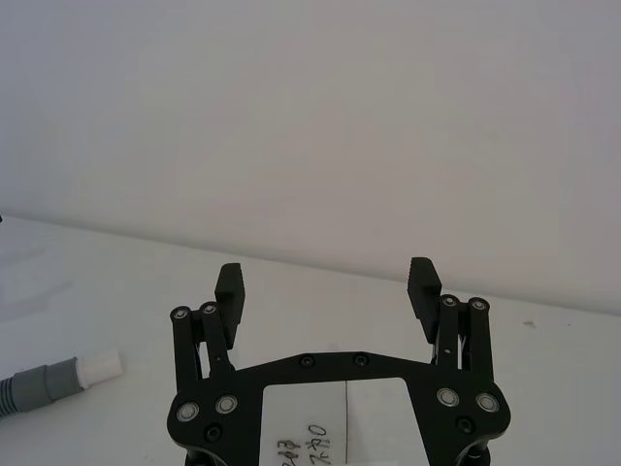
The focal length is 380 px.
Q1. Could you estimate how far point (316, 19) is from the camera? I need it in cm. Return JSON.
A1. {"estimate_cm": 30.9}

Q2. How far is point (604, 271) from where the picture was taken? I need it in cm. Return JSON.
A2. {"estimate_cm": 36.9}

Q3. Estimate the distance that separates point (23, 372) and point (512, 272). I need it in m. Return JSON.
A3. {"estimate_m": 0.424}

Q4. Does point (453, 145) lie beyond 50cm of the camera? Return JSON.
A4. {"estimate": false}

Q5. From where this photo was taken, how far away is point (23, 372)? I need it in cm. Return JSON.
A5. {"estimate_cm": 24.6}

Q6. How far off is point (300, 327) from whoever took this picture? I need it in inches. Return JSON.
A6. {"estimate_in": 12.5}

